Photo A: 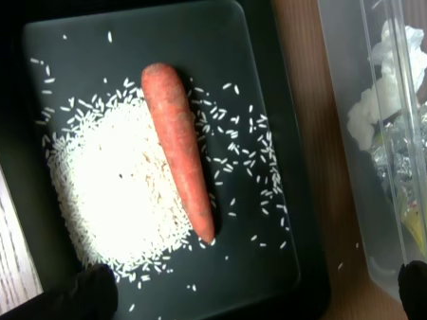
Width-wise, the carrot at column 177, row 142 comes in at 2.4 cm.
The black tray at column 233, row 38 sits 24.5 cm from the camera.
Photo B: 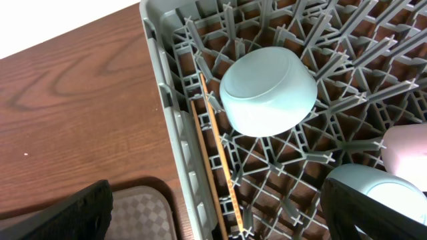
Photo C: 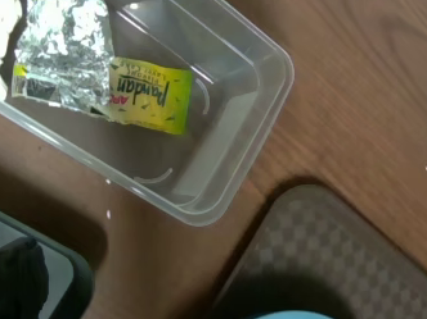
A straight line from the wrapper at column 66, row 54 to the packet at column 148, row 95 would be 6.8 cm long.
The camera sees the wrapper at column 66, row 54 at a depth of 29.8 cm.
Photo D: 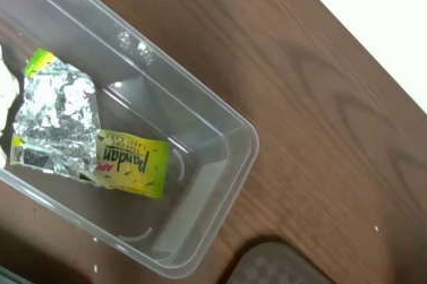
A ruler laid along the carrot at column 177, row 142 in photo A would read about 13.7 cm.
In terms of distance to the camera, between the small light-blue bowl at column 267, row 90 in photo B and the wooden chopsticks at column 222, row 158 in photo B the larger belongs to the wooden chopsticks.
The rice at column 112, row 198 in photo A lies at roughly 23.2 cm from the camera.
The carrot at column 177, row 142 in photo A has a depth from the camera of 21.8 cm.
